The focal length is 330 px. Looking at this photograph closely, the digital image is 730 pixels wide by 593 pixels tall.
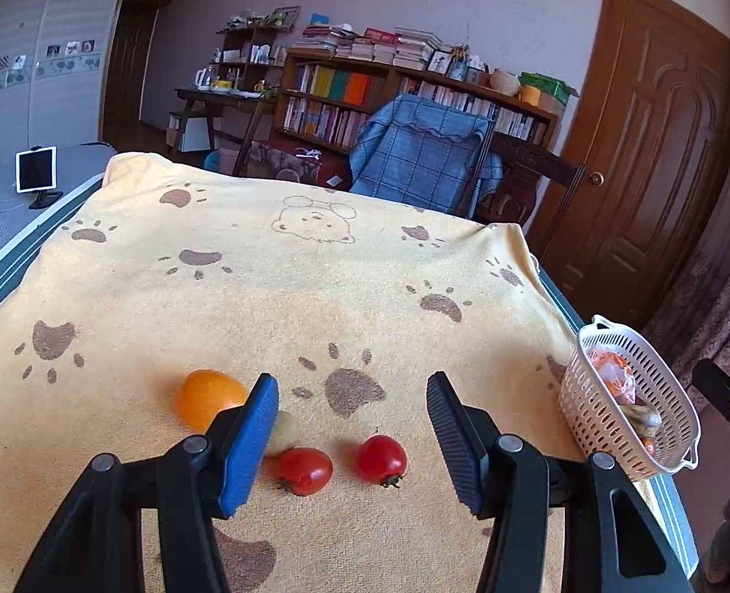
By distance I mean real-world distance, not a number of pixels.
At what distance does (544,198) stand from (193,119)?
2.862 m

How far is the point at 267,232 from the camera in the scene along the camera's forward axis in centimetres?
35.3

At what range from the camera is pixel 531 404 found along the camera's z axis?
259 millimetres

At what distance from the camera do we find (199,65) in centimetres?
254.2

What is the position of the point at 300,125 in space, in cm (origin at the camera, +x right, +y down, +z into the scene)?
(-39.2, -106.0, 184.7)

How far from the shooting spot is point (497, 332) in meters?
0.324

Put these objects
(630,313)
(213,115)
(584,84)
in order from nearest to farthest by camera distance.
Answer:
(584,84) → (630,313) → (213,115)

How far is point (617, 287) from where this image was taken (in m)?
1.258

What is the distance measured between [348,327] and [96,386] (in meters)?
0.199

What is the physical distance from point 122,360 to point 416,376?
0.219 meters

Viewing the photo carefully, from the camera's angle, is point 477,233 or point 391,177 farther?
point 391,177

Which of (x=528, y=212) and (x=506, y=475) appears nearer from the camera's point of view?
(x=506, y=475)

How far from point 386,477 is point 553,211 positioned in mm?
1546

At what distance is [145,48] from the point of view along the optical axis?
3.145 meters

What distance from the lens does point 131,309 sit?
21.0cm

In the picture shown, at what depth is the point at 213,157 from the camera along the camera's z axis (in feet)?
7.750

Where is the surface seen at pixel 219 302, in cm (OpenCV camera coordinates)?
(-11.3, 0.5, 24.2)

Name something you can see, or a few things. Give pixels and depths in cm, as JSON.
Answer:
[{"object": "orange-yellow fruit", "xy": [205, 396], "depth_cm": 15.5}, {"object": "blue blanket", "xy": [426, 154], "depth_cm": 125.7}, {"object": "small pale fruit", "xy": [284, 431], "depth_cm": 16.6}]
